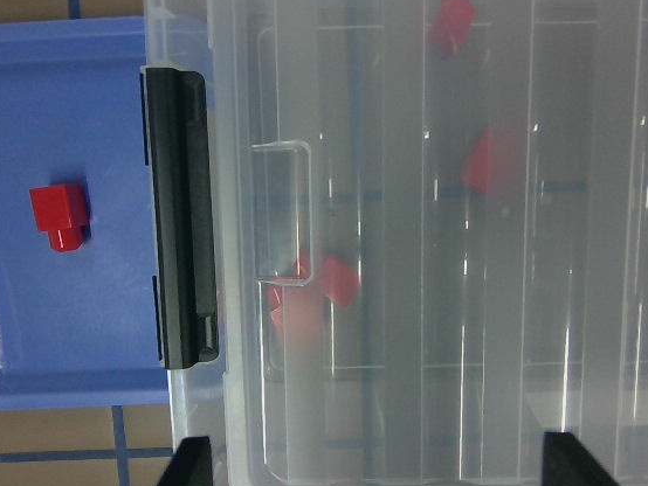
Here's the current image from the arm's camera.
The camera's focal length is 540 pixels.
Depth reading at pixel column 97, row 81? In metres, please.
=> 0.474 m.
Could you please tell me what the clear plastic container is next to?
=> The clear plastic container is next to a blue tray.
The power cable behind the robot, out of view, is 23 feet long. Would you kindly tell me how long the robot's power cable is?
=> 23 feet
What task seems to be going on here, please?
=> It looks like small red pieces are being moved between a container and a tray, though the direction isn't clear.
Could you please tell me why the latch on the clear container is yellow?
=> It's actually black, not yellow.
